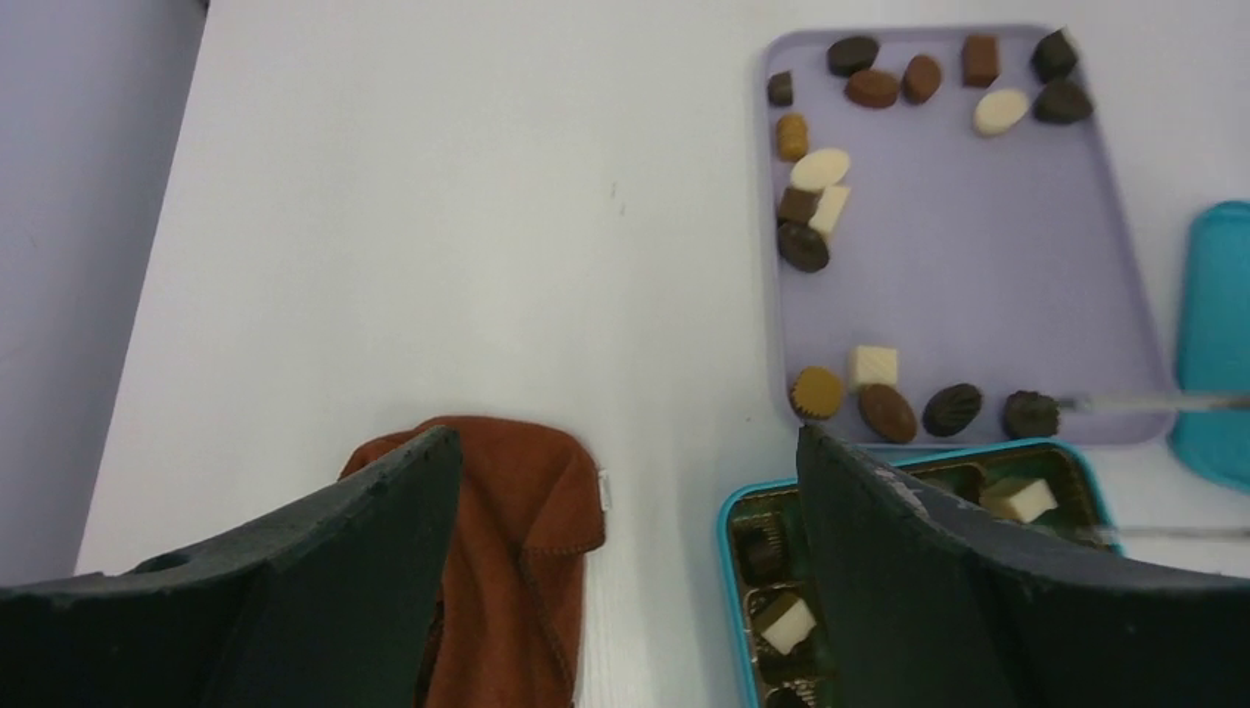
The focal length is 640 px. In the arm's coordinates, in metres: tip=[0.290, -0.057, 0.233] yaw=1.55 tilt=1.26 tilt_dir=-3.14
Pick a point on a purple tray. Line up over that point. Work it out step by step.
Purple tray: at (982, 279)
Going straight down, the gripper lands at: (661, 534)
Offset right in the picture ≈ 0.204 m
Offset up in the picture ≈ 0.149 m
Picture right, in the arm's axes = (cos(yaw), sin(yaw)) = (cos(1.55), sin(1.55)) = (0.021, 1.000)
Picture up, in the arm's axes = (-sin(yaw), cos(yaw)) = (-1.000, 0.021)
Move = offset right × picture right + offset up × picture up = 0.204 × (0.021, 1.000) + 0.149 × (-1.000, 0.021) = (-0.145, 0.207) m
New position = tip + move = (0.290, -0.057) + (-0.145, 0.207) = (0.145, 0.150) m
Distance to move = √((-0.145)² + 0.207²) = 0.253 m
Lined up before moving (within 0.02 m)? 0.253 ≥ 0.02, so no
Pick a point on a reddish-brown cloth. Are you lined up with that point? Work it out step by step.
Reddish-brown cloth: at (506, 637)
Going straight down, the gripper lands at: (661, 534)
Offset right in the picture ≈ -0.078 m
Offset up in the picture ≈ -0.052 m
Picture right, in the arm's axes = (cos(yaw), sin(yaw)) = (cos(1.55), sin(1.55)) = (0.021, 1.000)
Picture up, in the arm's axes = (-sin(yaw), cos(yaw)) = (-1.000, 0.021)
Move = offset right × picture right + offset up × picture up = -0.078 × (0.021, 1.000) + (-0.052) × (-1.000, 0.021) = (0.050, -0.079) m
New position = tip + move = (0.290, -0.057) + (0.050, -0.079) = (0.340, -0.136) m
Distance to move = √(0.050² + (-0.079)²) = 0.093 m
Lined up (within 0.02 m)? 0.093 ≥ 0.02, so no
